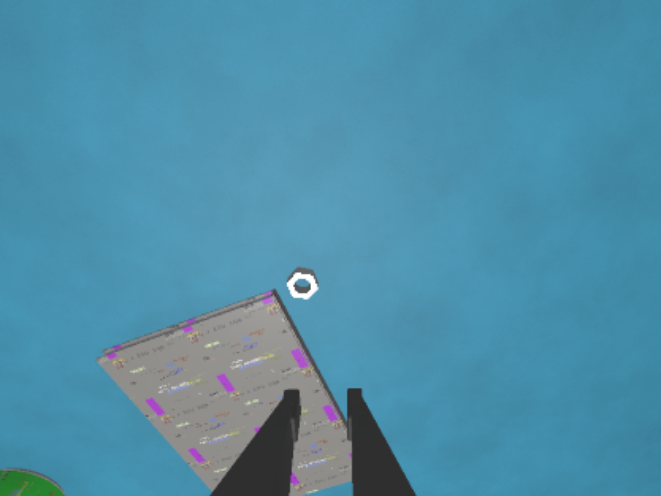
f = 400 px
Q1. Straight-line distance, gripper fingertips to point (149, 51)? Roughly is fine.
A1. Looks like 176 millimetres.

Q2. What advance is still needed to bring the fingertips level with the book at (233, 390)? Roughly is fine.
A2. 81 millimetres along the approach axis.

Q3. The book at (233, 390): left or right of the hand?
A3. That's left.

